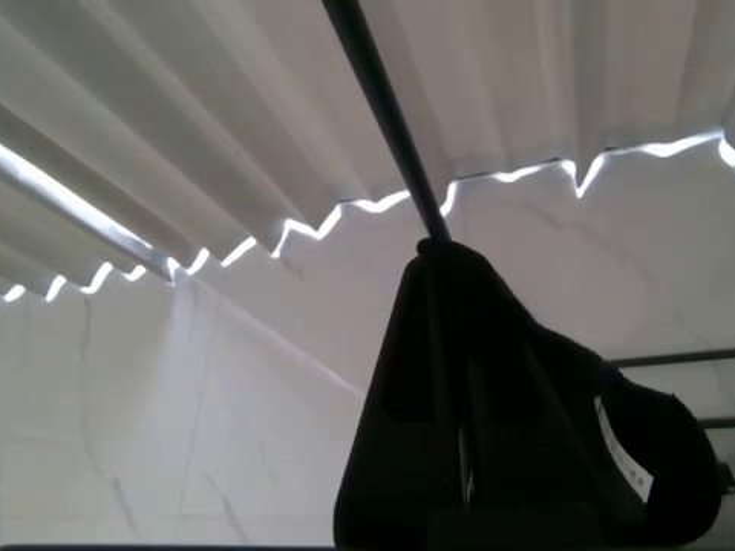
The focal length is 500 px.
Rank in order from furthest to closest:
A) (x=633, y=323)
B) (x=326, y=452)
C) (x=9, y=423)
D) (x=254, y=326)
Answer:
(x=9, y=423), (x=254, y=326), (x=326, y=452), (x=633, y=323)

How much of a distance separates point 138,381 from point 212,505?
1.579 ft

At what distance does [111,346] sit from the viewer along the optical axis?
5.435 feet

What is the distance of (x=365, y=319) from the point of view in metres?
1.372

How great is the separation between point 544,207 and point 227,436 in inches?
41.72

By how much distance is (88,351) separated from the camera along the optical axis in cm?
168.2

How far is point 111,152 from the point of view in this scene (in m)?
1.233

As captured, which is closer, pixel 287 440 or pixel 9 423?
pixel 287 440

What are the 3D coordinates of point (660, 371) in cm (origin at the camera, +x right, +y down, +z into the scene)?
(64.6, 21.1, 104.4)

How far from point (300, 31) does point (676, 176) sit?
3.207 ft

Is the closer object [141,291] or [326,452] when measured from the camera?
[326,452]

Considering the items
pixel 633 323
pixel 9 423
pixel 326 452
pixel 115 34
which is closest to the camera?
pixel 115 34

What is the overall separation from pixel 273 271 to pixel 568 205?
2.894ft

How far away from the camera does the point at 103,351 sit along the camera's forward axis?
1.660 metres

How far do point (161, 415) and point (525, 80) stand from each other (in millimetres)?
1326

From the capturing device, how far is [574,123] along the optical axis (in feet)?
3.699

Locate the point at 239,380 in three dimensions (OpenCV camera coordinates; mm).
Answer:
(-357, 298, 1428)

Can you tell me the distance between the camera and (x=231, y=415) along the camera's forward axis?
138.8 centimetres

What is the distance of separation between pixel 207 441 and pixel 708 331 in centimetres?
127.7

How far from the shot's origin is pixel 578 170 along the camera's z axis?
1252mm

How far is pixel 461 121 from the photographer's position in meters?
1.224

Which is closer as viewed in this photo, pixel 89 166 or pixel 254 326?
pixel 89 166

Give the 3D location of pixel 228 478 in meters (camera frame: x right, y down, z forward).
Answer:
(-0.355, 0.527, 1.305)
